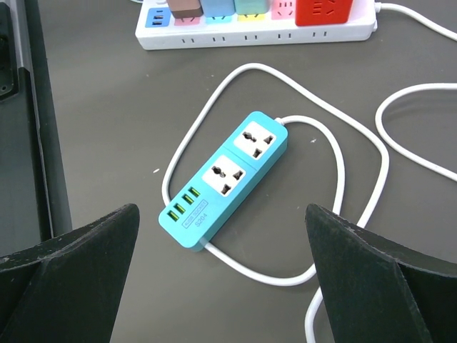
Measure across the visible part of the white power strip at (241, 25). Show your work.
Actual span ≈ 30.4 cm
Edges: (137, 25), (376, 25)
Span in the image = 376 - 137 = 239 px
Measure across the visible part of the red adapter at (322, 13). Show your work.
Actual span ≈ 5.9 cm
Edges: (295, 13), (349, 13)
Span in the image = 349 - 295 = 54 px
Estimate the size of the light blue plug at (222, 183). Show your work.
Actual span ≈ 15.7 cm
Edges: (174, 238), (277, 122)
Span in the image = sqrt((277 - 174)^2 + (238 - 122)^2) = 155 px
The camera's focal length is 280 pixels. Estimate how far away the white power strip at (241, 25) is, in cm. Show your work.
Distance = focal length * actual span / span in the image = 280 * 30.4 / 239 = 35.6 cm
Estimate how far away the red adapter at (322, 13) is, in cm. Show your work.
Distance = focal length * actual span / span in the image = 280 * 5.9 / 54 = 30.6 cm
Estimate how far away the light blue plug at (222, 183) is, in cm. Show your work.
Distance = focal length * actual span / span in the image = 280 * 15.7 / 155 = 28.4 cm
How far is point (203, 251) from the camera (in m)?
0.297
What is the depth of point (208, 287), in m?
0.285
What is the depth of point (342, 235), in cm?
10.7
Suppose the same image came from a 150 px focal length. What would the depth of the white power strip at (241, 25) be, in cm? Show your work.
Distance = focal length * actual span / span in the image = 150 * 30.4 / 239 = 19.1 cm
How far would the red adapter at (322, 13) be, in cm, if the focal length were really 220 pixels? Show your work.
Distance = focal length * actual span / span in the image = 220 * 5.9 / 54 = 24.0 cm
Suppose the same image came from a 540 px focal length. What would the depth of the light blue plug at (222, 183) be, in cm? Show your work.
Distance = focal length * actual span / span in the image = 540 * 15.7 / 155 = 54.7 cm
